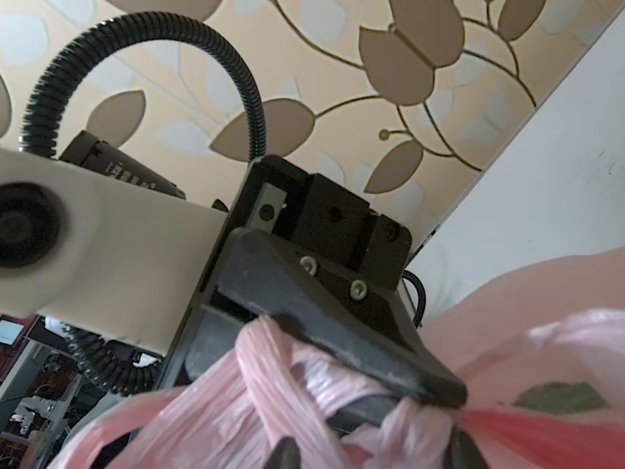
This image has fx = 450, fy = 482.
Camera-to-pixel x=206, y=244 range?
It's about 17.8 cm away.
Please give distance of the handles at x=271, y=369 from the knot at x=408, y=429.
3.7 cm
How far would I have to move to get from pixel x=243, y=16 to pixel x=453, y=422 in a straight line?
I get 57.8 cm.
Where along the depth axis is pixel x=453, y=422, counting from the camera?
It's about 10.5 cm away.
